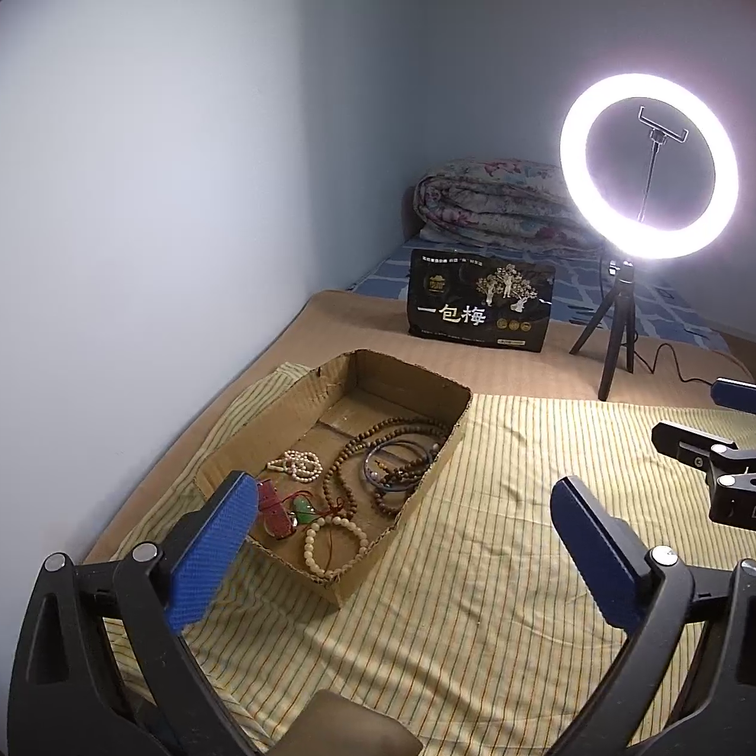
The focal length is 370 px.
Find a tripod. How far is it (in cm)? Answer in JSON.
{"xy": [621, 298], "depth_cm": 45.4}
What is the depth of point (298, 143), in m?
0.545
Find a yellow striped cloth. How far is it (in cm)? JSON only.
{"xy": [476, 637], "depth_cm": 22.8}
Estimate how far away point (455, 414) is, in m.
0.408
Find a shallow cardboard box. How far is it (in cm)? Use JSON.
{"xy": [361, 388], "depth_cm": 47.4}
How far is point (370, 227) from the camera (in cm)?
94.0
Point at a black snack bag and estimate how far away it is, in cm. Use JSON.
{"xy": [463, 298], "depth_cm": 57.3}
